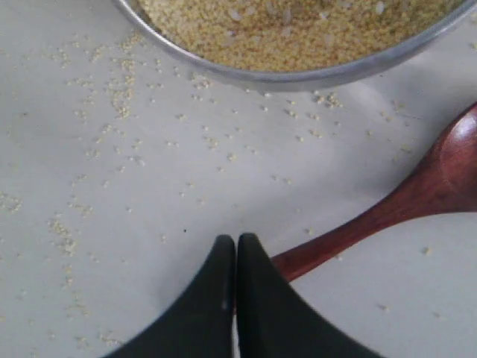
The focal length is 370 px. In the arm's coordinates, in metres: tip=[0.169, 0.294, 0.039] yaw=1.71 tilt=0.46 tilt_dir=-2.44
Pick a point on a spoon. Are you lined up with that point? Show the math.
Spoon: pixel (417, 194)
Where the gripper would land: (259, 239)
Offset right in the picture ≈ 0.064 m
Offset up in the picture ≈ 0.022 m
Picture right, in the arm's axes = (cos(yaw), sin(yaw)) = (cos(1.71), sin(1.71)) = (-0.139, 0.990)
Picture up, in the arm's axes = (-sin(yaw), cos(yaw)) = (-0.990, -0.139)
Move = offset right * picture right + offset up * picture up = 0.064 * (-0.139, 0.990) + 0.022 * (-0.990, -0.139) = (-0.031, 0.060) m
Target = tip + move = (0.169, 0.294) + (-0.031, 0.060) = (0.138, 0.354) m
Length of the move = sqrt((-0.031)^2 + 0.060^2) = 0.068 m
Lined up (within 0.02 m)? 0.068 >= 0.02, so no
